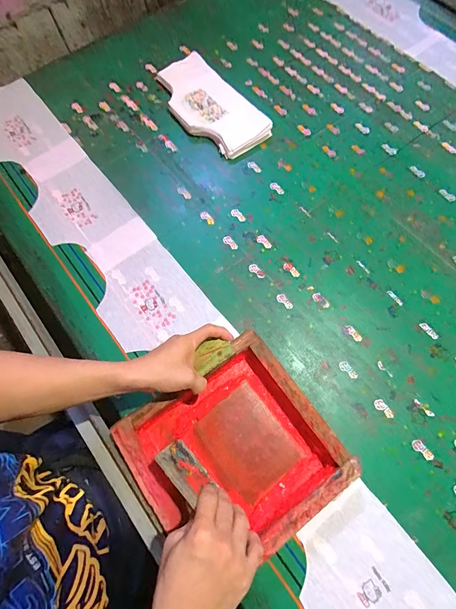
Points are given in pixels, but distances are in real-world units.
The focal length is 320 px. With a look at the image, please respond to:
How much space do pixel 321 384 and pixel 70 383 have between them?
0.37 m

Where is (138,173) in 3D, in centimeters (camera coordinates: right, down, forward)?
(-18.8, -27.5, 67.9)

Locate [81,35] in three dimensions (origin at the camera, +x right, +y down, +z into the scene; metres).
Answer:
(-0.589, -1.080, 1.298)

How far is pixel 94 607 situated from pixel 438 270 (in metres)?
0.66

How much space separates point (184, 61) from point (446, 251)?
705 mm

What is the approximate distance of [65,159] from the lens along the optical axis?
2.262 feet

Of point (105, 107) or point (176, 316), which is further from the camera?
point (105, 107)

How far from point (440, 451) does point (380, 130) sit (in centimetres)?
63.9

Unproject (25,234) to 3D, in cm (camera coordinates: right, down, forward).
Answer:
(-39.6, -13.6, 63.1)

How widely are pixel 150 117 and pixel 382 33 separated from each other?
61.6cm

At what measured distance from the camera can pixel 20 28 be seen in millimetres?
1088

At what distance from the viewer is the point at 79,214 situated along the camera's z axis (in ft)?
2.06

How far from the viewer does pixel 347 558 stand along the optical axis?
1.430ft

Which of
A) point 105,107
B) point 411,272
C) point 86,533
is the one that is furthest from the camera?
point 105,107

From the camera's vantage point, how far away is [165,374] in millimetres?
419

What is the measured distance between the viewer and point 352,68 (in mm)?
757

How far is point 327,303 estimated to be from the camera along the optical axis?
22.50 inches

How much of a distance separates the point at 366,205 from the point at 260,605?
665 millimetres

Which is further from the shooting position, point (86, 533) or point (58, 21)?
point (58, 21)

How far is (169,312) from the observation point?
566 mm

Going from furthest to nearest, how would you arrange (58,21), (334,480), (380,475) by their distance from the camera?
(58,21) → (380,475) → (334,480)

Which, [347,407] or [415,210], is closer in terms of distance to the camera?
[347,407]

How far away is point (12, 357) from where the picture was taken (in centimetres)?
38.0
